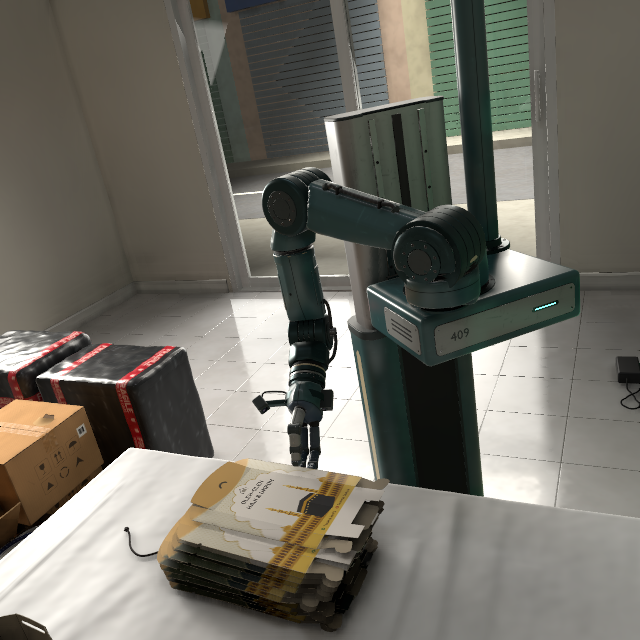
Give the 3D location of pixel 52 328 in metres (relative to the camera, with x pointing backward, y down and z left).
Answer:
(-4.042, 0.056, 1.778)

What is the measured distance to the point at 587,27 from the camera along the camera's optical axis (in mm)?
2852

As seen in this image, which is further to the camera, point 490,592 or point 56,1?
point 56,1

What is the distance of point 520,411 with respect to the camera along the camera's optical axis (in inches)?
93.48

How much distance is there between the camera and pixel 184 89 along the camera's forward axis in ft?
12.66

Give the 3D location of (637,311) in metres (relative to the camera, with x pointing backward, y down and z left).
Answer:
(-2.998, -0.042, -1.565)

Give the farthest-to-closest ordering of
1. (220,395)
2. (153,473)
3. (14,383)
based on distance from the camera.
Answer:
(220,395), (14,383), (153,473)

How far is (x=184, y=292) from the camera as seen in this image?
4.55m

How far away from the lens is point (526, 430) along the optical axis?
225.4 cm

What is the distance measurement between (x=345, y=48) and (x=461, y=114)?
2594mm

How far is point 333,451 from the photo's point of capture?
2.34m

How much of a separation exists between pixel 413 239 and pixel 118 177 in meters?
4.03

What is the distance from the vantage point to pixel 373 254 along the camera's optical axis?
1044mm

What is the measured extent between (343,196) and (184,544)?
52.1 centimetres

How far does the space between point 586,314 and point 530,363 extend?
1.919 ft

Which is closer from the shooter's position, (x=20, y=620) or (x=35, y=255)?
(x=20, y=620)

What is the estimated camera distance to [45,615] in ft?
2.63

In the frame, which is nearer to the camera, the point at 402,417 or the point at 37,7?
the point at 402,417

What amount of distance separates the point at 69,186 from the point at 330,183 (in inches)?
148.64

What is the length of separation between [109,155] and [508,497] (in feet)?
11.86

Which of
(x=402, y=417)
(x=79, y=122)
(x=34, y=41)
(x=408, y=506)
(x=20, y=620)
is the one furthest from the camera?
(x=79, y=122)

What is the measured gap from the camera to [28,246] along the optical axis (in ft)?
12.75

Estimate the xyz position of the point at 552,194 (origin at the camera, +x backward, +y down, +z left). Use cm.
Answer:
(-321.8, -66.4, -123.0)
